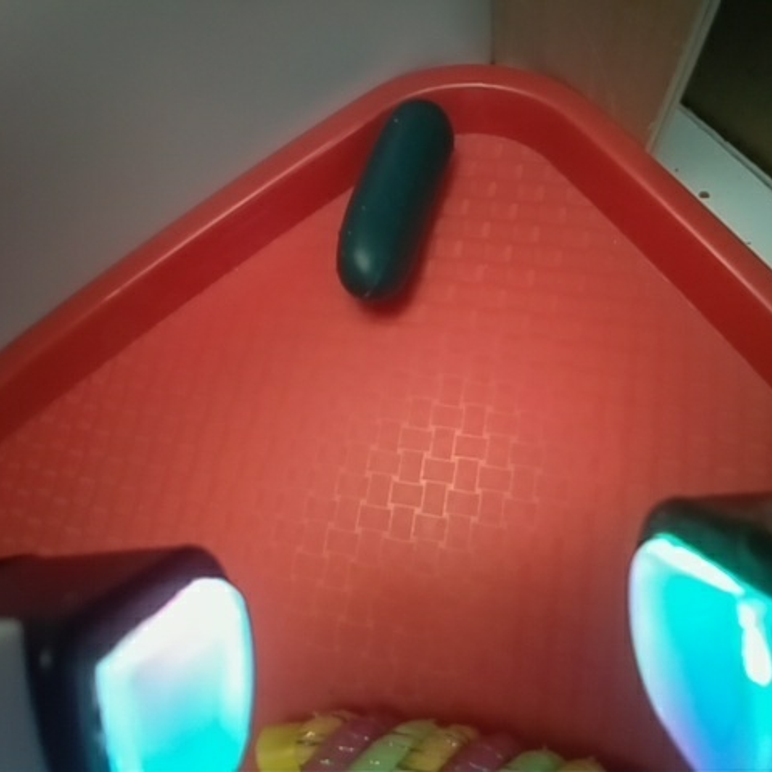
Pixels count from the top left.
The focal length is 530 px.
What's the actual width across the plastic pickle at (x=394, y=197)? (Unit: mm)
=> 26 mm
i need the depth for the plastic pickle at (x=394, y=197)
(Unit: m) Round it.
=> 0.16 m
